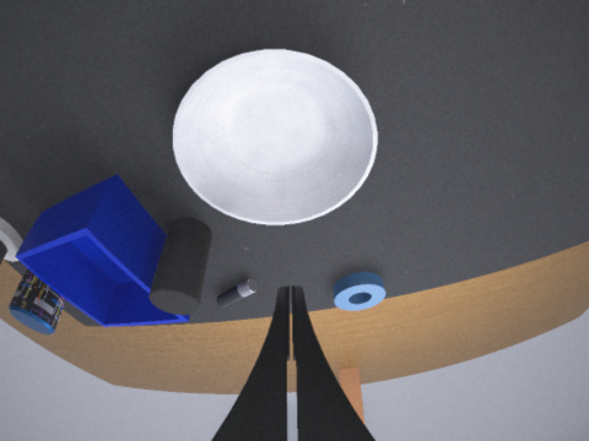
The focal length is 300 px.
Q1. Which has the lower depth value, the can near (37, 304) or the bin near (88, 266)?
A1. can

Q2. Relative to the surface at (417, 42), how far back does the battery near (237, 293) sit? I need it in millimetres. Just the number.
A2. 194

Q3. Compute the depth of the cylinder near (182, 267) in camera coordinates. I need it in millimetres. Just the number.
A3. 250

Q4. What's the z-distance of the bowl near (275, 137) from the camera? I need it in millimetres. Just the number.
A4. 229

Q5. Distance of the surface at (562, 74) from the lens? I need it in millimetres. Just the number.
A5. 175

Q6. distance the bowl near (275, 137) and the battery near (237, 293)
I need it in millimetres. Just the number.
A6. 220

